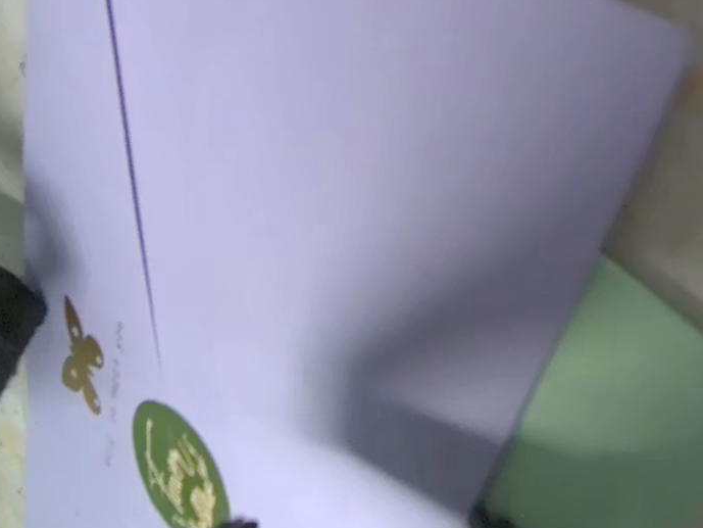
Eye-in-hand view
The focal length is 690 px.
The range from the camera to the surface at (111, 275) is 5.5 inches.
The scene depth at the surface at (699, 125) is 2.6 inches.
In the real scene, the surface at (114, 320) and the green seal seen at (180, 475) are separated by 1.3 inches, point to point.
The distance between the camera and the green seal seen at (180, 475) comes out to 5.8 inches.
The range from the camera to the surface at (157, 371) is 5.5 inches.
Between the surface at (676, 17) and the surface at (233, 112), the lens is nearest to the surface at (676, 17).
